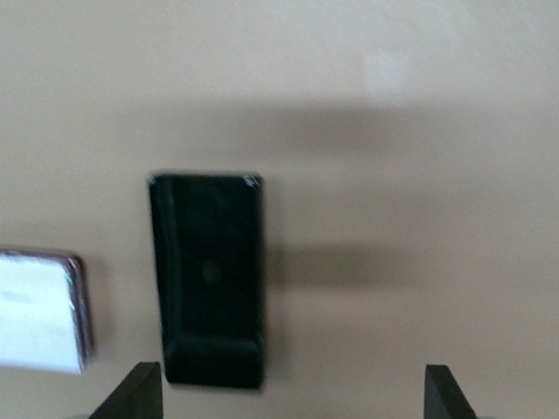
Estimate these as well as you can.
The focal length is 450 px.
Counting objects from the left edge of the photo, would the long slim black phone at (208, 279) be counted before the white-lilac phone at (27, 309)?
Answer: no
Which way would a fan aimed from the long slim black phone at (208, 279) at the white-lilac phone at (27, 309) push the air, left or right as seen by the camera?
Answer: left
